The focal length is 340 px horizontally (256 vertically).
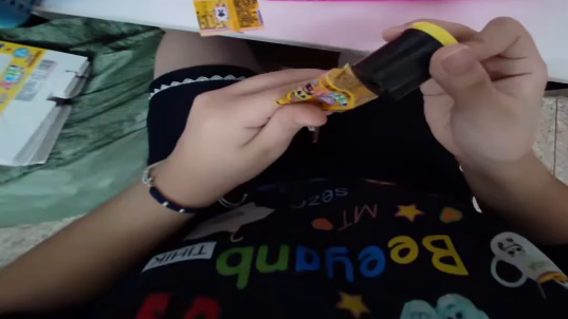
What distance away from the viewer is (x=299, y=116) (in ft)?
0.57

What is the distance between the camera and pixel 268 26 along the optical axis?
26.9 cm

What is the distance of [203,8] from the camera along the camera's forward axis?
0.27 meters

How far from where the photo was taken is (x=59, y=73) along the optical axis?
73.8 centimetres

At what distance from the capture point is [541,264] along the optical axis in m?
0.20

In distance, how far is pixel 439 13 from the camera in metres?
0.25

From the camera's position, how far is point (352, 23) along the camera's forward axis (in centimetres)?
26.2

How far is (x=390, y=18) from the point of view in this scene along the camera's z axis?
0.26m
